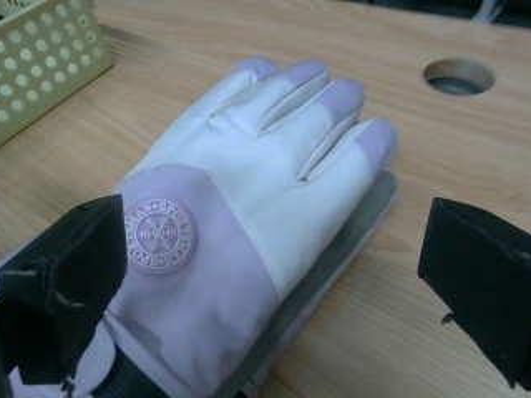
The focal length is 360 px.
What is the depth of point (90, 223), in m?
0.08
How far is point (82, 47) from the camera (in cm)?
32.9
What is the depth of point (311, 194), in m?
0.14
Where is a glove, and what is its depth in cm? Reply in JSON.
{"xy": [246, 186], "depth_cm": 15.0}
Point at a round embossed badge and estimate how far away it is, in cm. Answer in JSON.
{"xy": [160, 228], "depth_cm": 13.8}
